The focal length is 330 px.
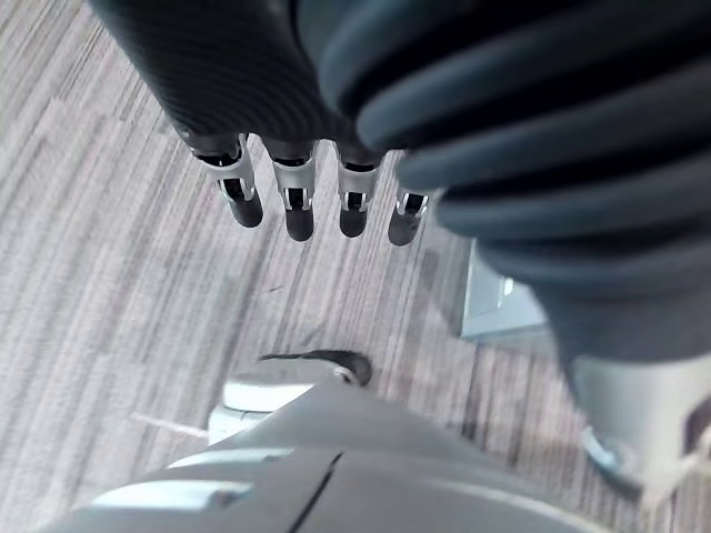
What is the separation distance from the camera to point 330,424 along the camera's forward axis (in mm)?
260

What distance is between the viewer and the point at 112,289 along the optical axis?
0.535 metres

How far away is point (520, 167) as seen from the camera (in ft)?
0.228

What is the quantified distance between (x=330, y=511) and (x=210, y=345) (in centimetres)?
45.6

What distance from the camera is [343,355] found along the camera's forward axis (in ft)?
1.815

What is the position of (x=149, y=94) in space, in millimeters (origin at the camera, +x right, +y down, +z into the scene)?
(-376, -324, 587)

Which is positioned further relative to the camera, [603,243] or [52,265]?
[52,265]

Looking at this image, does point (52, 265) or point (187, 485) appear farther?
point (52, 265)

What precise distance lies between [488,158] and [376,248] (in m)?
0.529

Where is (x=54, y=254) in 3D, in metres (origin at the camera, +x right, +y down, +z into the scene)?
(-0.489, -0.039, 0.530)

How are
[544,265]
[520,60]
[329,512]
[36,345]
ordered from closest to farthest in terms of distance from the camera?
[520,60], [544,265], [329,512], [36,345]

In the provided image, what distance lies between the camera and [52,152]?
1.805 feet

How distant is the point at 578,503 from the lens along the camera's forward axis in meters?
0.576

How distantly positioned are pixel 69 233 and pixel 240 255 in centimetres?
26.7

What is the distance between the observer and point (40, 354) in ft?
1.661

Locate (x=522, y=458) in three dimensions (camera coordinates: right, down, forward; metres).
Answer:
(0.272, 0.306, 0.574)

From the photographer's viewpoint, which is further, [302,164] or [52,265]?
[52,265]

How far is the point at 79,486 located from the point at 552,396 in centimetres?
76.9

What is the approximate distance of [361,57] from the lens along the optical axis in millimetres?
68

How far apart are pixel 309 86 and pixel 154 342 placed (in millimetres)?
564

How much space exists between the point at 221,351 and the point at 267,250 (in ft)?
0.593

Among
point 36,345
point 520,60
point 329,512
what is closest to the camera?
point 520,60

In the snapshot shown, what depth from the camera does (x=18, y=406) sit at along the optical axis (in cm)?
49.2
